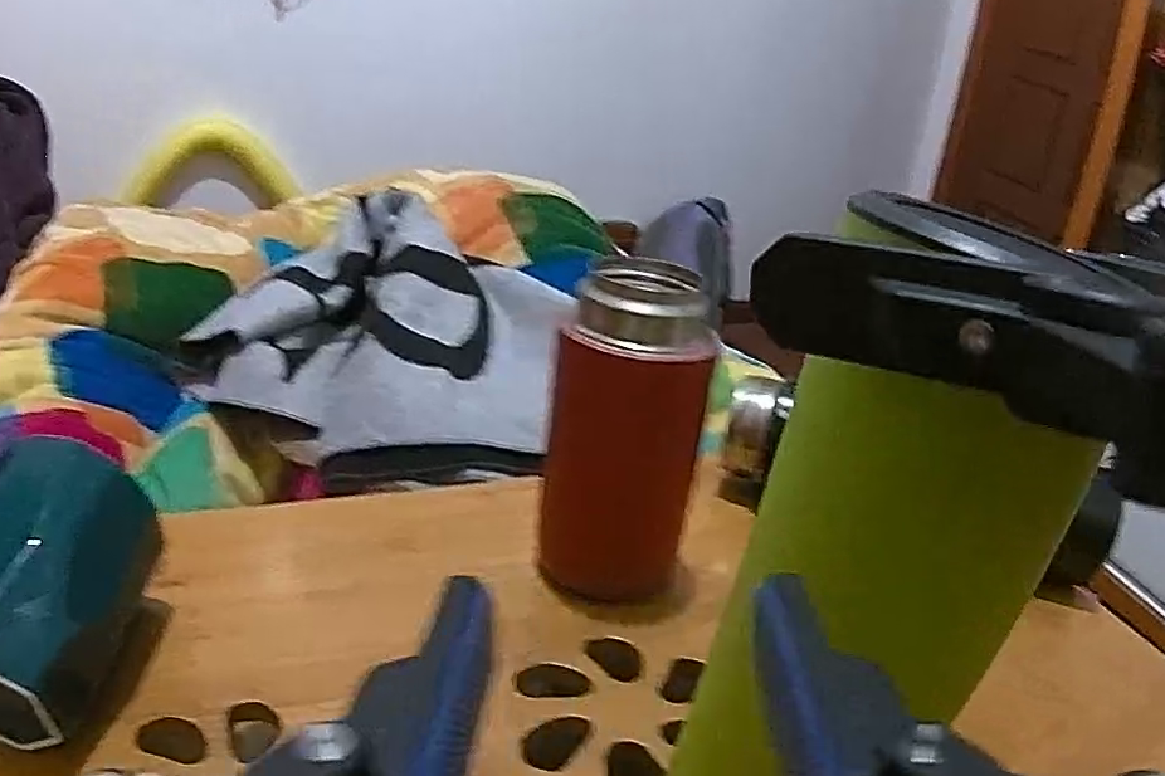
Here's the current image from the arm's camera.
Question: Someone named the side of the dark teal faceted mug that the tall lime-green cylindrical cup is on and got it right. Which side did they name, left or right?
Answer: Right.

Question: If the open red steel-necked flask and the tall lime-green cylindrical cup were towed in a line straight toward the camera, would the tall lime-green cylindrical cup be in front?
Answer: Yes.

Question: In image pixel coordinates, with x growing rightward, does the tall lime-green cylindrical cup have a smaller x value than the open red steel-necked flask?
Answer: No.

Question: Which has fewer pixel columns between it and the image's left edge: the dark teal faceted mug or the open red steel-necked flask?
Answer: The dark teal faceted mug.

